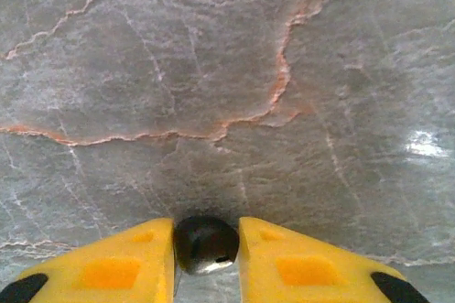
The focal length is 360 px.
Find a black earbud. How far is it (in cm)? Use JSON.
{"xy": [203, 244], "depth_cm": 8.9}
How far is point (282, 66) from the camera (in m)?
0.076
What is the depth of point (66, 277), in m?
0.063
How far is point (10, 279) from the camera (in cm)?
12.7
